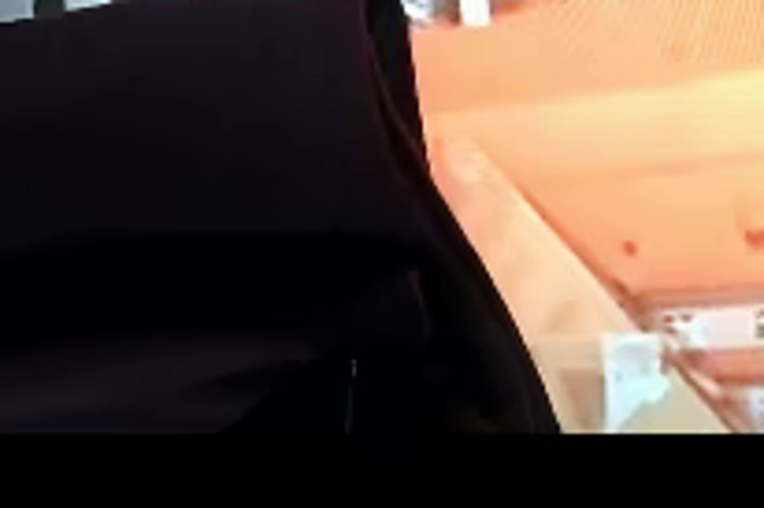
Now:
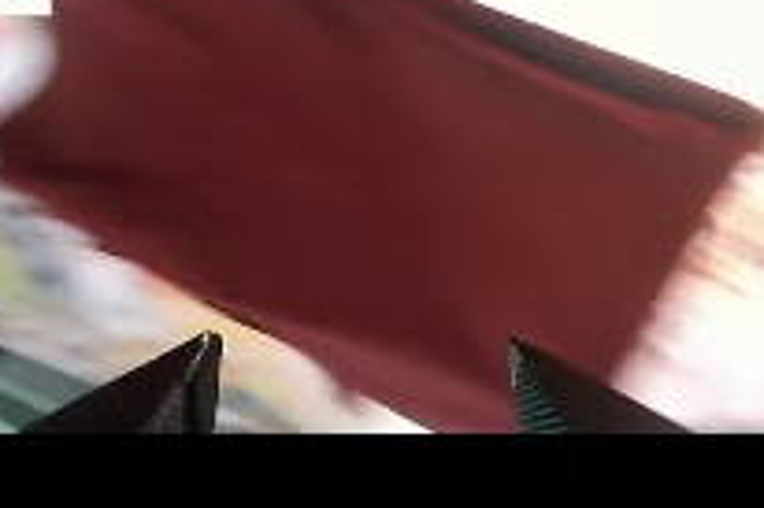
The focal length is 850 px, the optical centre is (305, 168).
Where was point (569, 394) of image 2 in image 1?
on the gripper
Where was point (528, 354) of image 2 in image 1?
on the gripper
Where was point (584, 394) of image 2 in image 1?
on the gripper
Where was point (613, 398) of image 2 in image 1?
on the gripper
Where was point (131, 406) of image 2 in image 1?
on the gripper
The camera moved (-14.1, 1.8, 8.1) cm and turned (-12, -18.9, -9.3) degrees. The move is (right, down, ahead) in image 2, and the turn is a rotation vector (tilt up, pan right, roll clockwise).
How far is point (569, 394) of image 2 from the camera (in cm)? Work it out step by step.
Same point in image 1: it moves with the camera, so can't triangulate
Estimated depth ≈ 15.8 cm
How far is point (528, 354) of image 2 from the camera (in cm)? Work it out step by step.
Same point in image 1: it moves with the camera, so can't triangulate
Estimated depth ≈ 18.2 cm
